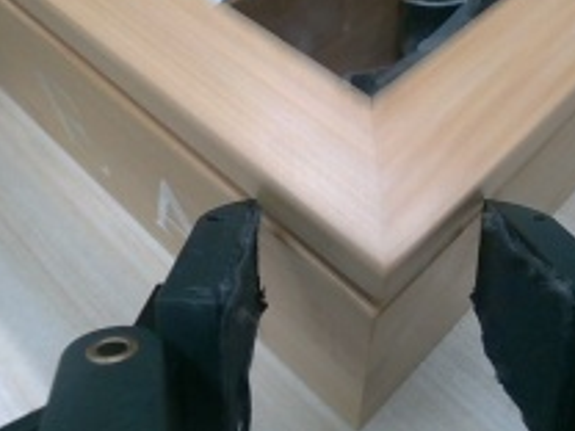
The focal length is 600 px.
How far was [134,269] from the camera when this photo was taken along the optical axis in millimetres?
191

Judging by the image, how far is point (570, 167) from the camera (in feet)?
0.528

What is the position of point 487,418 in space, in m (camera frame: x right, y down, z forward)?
(0.054, 0.055, 0.159)

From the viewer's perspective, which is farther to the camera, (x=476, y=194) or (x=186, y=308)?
(x=476, y=194)

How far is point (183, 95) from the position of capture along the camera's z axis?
0.364 feet

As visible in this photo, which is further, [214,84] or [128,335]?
[214,84]

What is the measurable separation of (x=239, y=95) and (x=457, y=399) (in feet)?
0.345

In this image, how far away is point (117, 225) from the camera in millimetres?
201

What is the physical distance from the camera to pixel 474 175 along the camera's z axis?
0.325ft

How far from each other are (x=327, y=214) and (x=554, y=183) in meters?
0.089

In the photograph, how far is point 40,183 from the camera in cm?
21.2

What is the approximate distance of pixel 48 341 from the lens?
17.9cm

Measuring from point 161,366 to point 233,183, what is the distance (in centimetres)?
4.4

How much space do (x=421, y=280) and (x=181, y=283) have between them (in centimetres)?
4.1

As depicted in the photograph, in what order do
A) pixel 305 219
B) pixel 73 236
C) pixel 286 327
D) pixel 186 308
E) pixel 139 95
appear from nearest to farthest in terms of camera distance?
pixel 186 308 → pixel 305 219 → pixel 139 95 → pixel 286 327 → pixel 73 236

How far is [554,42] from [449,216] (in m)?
0.048

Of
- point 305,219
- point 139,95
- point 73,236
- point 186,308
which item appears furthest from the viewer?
point 73,236

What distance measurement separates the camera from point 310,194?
9.8 cm

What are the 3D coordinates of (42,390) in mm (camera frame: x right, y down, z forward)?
(-68, 49, 171)

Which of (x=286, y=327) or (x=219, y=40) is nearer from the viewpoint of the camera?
(x=219, y=40)

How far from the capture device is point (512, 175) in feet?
0.320

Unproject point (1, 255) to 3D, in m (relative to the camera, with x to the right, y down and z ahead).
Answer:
(-0.092, 0.013, 0.197)

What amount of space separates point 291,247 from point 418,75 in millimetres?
42
